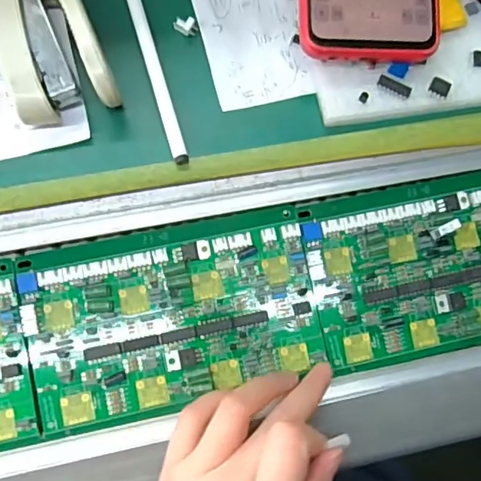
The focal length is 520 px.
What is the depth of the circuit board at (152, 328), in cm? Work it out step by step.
Edges: (28, 352), (310, 289)
Physical size ≈ 15.8 cm
Size in the image = √((310 - 28)² + (352 - 289)²) = 289 px
Distance = focal length · physical size / size in the image = 520 · 15.8 / 289 = 28.4 cm
